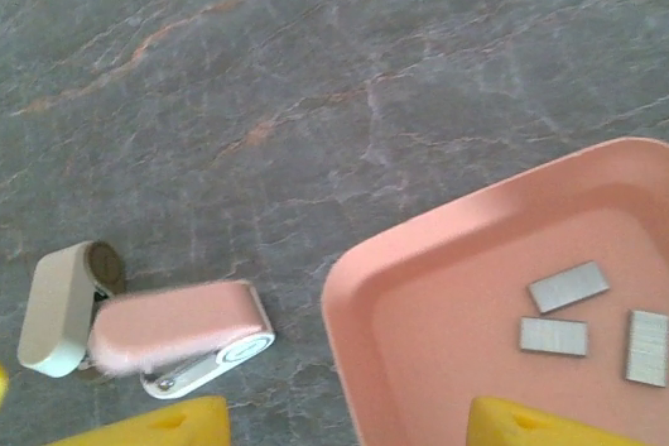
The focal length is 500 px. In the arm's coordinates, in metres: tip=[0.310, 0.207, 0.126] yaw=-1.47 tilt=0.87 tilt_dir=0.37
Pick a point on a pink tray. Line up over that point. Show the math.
Pink tray: pixel (424, 302)
Spot straight below the gripper: (432, 424)
Offset right in the image ≈ 0.000 m
Offset up in the image ≈ 0.047 m
Image right, in the arm's axes = (cos(yaw), sin(yaw)) = (cos(-1.47), sin(-1.47)) = (0.101, -0.995)
Image up, in the arm's axes = (-sin(yaw), cos(yaw)) = (0.995, 0.101)
Move = offset right × image right + offset up × image up = 0.000 × (0.101, -0.995) + 0.047 × (0.995, 0.101) = (0.047, 0.005) m
New position = tip + move = (0.310, 0.207) + (0.047, 0.005) = (0.357, 0.212) m
Length of the move = √(0.047² + 0.005²) = 0.047 m
Lined up already (within 0.02 m)? 0.047 ≥ 0.02, so no
